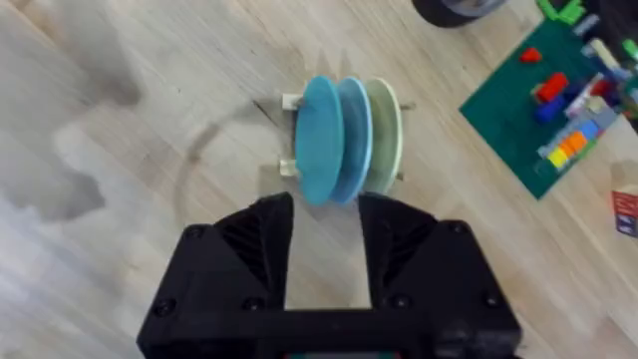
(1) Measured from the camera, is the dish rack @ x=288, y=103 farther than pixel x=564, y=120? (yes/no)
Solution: no
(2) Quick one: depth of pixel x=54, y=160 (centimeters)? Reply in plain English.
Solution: Relative to the camera, pixel x=54, y=160 sits at a depth of 34.9cm.
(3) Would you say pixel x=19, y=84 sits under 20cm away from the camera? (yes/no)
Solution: no
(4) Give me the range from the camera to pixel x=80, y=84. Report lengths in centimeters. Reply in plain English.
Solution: The depth of pixel x=80, y=84 is 34.1cm.
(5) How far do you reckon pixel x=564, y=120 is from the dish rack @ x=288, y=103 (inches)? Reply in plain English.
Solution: The segment joining pixel x=564, y=120 and the dish rack @ x=288, y=103 has a length of 12.9in.
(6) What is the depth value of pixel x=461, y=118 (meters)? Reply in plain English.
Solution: Measured from the camera, pixel x=461, y=118 is 0.415m away.
